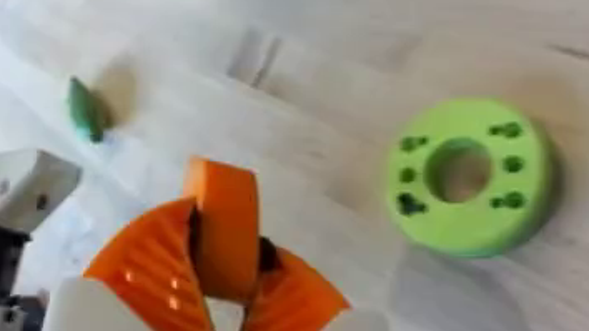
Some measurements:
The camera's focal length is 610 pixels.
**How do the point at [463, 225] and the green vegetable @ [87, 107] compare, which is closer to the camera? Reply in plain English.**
Of the point at [463, 225] and the green vegetable @ [87, 107], the lower depth value goes to the point at [463, 225].

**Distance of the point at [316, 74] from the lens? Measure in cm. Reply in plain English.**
From where the picture was taken, the point at [316, 74] is about 45.5cm away.

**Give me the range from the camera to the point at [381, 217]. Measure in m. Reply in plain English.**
Along the camera's viewing axis, the point at [381, 217] is 0.384m out.

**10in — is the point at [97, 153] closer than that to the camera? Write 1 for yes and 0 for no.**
0

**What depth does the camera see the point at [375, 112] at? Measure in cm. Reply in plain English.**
From the lens, the point at [375, 112] is about 41.4cm away.

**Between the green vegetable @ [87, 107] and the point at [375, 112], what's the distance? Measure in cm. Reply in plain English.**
The green vegetable @ [87, 107] and the point at [375, 112] sit about 30.3cm from each other.

